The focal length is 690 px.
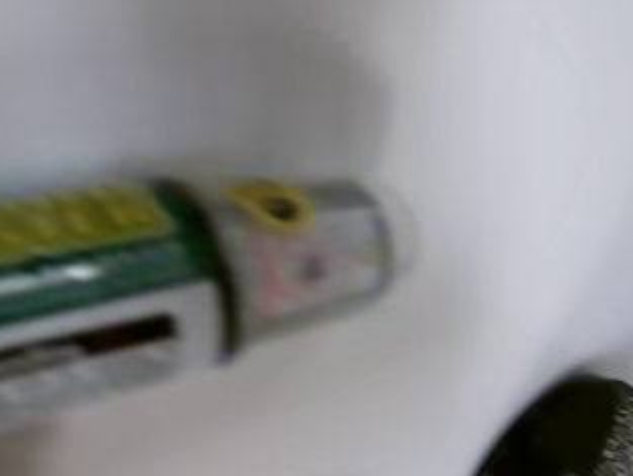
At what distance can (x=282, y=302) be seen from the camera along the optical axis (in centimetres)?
8.2

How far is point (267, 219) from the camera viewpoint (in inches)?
3.26

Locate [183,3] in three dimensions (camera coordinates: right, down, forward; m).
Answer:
(-0.014, -0.026, 0.086)

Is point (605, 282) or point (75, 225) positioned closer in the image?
point (75, 225)

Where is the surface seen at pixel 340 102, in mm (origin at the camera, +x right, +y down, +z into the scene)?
(4, -19, 104)

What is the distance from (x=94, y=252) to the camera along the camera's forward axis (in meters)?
0.072

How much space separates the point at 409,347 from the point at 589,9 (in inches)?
2.90

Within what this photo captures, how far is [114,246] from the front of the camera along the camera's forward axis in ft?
0.239

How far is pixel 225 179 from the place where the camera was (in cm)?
9.7

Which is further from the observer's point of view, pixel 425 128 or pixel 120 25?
pixel 425 128

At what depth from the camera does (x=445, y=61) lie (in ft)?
0.373

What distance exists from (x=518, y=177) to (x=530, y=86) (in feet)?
0.059

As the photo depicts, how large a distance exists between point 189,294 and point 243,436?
0.050 metres

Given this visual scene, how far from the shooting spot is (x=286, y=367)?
0.384 feet

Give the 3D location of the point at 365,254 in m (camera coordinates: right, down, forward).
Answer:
(0.006, 0.002, 0.089)

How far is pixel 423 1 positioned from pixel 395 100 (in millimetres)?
15

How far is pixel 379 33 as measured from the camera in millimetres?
104

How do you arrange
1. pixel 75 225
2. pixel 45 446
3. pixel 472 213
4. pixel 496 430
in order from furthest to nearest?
pixel 496 430 → pixel 472 213 → pixel 45 446 → pixel 75 225

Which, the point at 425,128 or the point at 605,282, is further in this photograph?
the point at 605,282

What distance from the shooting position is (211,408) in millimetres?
110

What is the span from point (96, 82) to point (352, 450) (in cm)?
8.6

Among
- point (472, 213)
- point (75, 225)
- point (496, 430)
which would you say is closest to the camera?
point (75, 225)

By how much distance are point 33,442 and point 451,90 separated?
0.081 metres
